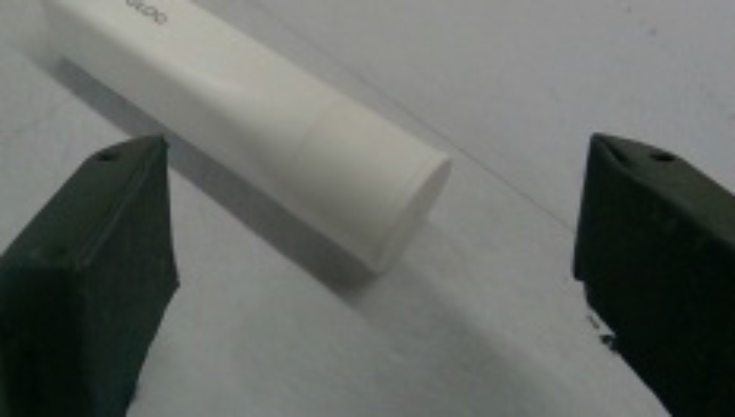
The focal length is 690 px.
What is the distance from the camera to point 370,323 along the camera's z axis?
128 millimetres

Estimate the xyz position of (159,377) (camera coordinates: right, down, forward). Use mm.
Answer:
(-35, 28, 117)

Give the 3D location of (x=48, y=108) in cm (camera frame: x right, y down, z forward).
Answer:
(-6.9, -2.1, 14.2)

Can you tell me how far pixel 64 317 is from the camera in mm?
65

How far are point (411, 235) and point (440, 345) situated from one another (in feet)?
0.067

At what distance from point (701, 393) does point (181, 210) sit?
0.094 m

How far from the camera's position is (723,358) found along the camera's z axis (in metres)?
0.074

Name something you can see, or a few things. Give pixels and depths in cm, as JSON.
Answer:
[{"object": "tube", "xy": [231, 90], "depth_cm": 12.5}]

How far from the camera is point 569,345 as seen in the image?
0.133 metres

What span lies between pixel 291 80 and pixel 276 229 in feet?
0.097

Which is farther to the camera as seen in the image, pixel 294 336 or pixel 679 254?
pixel 294 336

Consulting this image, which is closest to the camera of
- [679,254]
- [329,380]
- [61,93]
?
[679,254]

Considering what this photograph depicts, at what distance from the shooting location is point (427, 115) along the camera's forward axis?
0.158 meters

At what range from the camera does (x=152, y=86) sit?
0.132m

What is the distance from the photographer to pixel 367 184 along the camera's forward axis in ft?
0.385

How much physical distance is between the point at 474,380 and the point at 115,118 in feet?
0.295

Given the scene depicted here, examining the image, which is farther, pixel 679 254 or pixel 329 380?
pixel 329 380

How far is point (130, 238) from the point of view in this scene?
0.255ft
